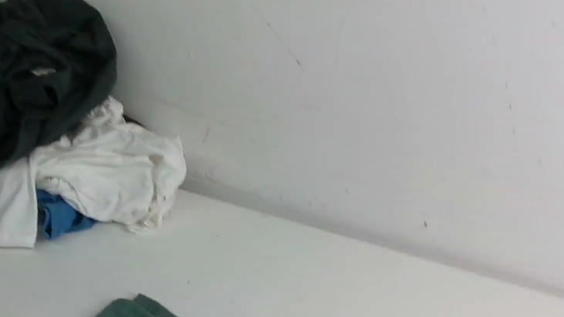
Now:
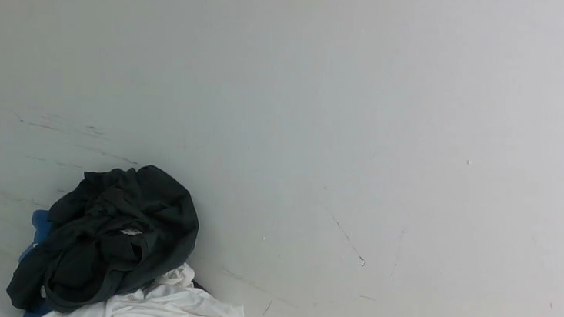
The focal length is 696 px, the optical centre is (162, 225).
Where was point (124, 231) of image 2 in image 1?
[34, 71]
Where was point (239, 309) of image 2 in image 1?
[176, 141]
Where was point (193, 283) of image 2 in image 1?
[124, 118]
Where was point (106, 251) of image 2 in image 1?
[17, 98]
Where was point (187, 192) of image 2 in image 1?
[97, 13]
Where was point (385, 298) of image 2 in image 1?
[329, 105]
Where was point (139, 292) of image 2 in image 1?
[64, 139]
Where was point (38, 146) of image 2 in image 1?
out of view
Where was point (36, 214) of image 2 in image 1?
out of view
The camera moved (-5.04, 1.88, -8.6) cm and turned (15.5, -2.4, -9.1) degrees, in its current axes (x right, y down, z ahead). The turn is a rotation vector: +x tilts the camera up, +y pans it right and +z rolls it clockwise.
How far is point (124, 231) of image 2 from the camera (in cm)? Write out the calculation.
Match in image 1: (34, 71)
Lens distortion: small
Corrected for the turn = (34, 71) rotated by (-15.5, 2.4, 9.1) degrees = (77, 246)
Disparity in x = 77 - 124 = -47 px
Pixels from centre = 77 - 162 = -85 px
Depth = (focal length * move right - pixels from centre * move ahead) / disparity = (696 * (-5.04) - (-85) * (-8.6)) / (-47) = (-3507.84 - 731) / (-47) = -4238.84 / (-47) = 90.2 cm
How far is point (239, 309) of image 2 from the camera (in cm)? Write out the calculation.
Match in image 1: (176, 141)
Lens distortion: small
Corrected for the turn = (176, 141) rotated by (-15.5, 2.4, 9.1) degrees = (204, 335)
Disparity in x = 204 - 239 = -35 px
Pixels from centre = 204 - 162 = 42 px
Depth = (focal length * move right - pixels from centre * move ahead) / disparity = (696 * (-5.04) - 42 * (-8.6)) / (-35) = (-3507.84 - (-361.2)) / (-35) = -3146.64 / (-35) = 89.9 cm
